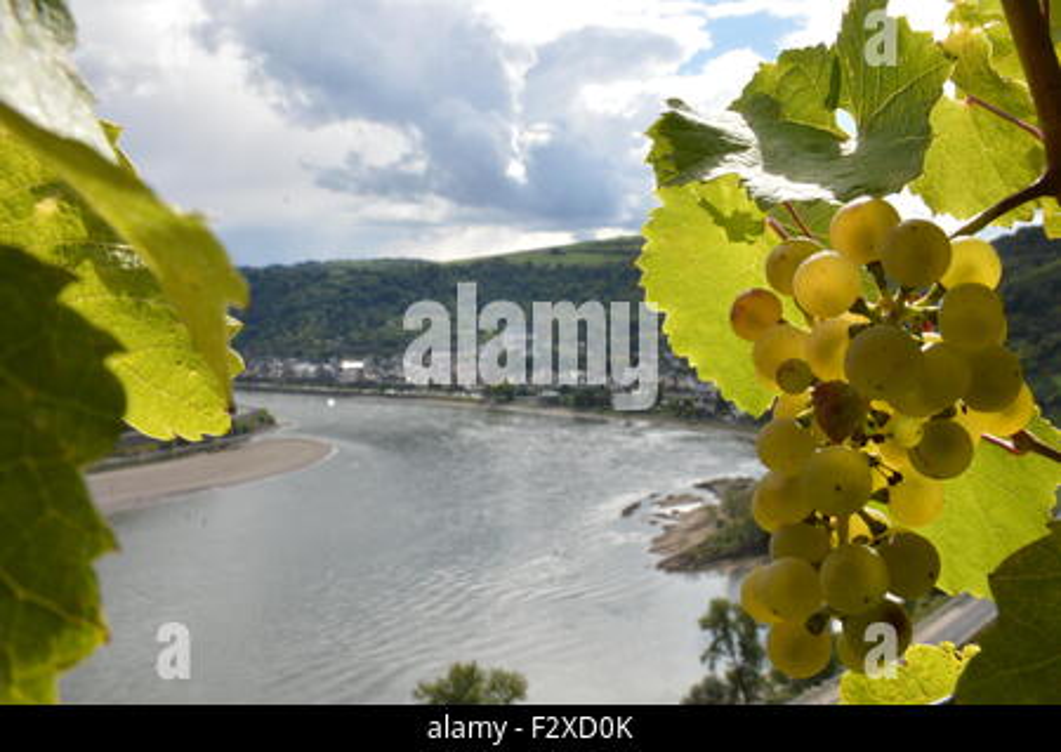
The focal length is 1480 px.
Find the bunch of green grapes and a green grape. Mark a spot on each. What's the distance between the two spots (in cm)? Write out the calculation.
Bunch of green grapes: pixel (868, 420), depth ≈ 44.0 cm
Green grape: pixel (882, 361), depth ≈ 43.8 cm
Offset in the image plane ≈ 1.8 cm
Depth offset = 44.0 - 43.8 = 0.2 cm
Total distance = √(offset in the image plane² + depth offset²) = √(1.8² + 0.2²) = 1.8 cm
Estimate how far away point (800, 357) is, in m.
0.441
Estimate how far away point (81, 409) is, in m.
0.431
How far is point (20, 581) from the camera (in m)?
0.431
